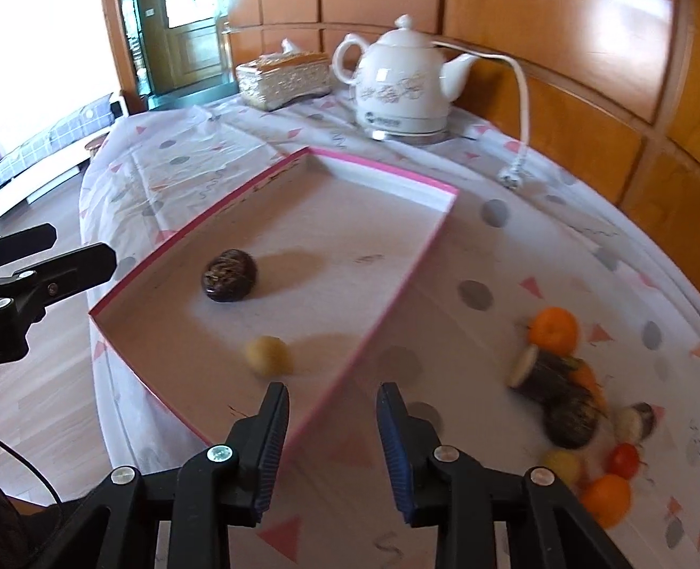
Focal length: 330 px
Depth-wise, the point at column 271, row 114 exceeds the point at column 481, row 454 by 14 inches.
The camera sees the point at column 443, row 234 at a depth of 12 inches.
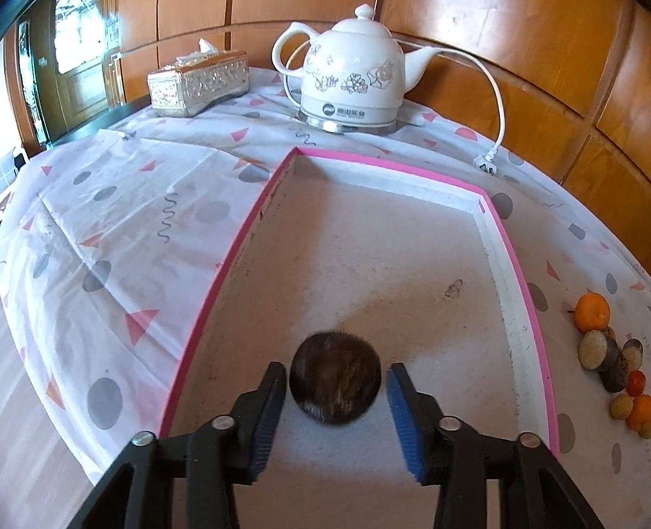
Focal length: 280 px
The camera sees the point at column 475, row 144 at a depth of 15 inches.
